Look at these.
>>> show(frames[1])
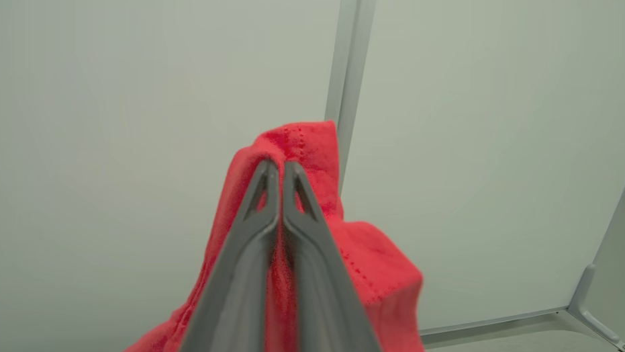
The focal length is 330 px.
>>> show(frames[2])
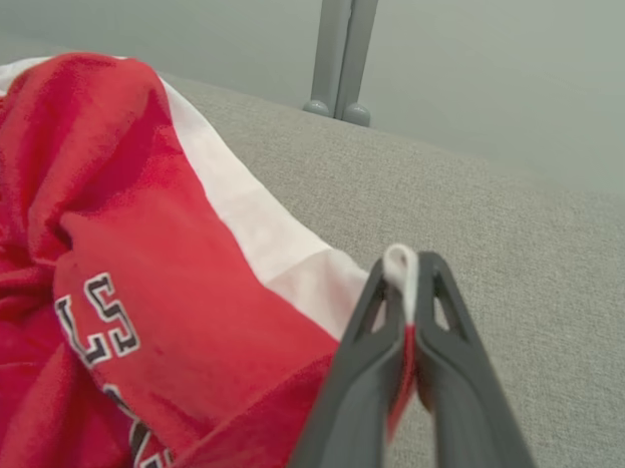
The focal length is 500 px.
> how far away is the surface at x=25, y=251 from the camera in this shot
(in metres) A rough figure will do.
About 0.17m.
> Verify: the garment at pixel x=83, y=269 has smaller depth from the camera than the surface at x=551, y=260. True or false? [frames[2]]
True.
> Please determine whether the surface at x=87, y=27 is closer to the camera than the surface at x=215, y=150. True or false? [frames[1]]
True.
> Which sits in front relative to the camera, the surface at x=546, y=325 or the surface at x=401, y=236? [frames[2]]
The surface at x=546, y=325.
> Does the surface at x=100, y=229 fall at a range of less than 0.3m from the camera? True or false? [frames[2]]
True.
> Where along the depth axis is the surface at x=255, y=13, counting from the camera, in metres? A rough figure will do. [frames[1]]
About 0.50m.
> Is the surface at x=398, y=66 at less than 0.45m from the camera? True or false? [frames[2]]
False.
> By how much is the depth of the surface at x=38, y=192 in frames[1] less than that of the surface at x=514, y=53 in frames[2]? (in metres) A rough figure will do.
0.14m.
